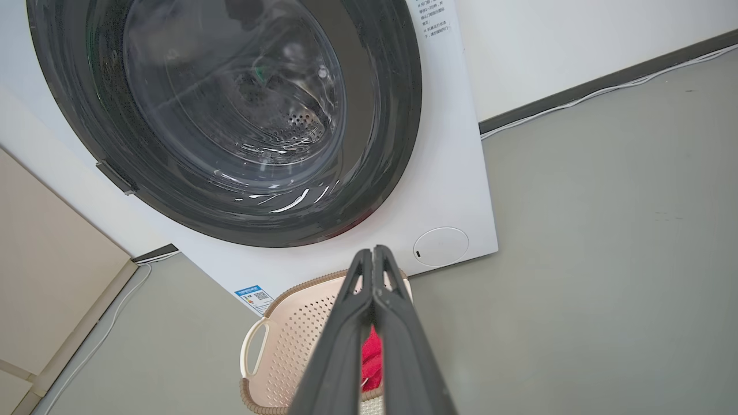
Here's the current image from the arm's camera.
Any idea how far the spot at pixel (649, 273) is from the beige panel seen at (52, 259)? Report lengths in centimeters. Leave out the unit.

183.9

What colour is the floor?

The floor is grey.

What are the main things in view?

Washing machine, laundry basket, red cloth, white cable, gripper

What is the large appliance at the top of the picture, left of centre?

A front-loading washing machine

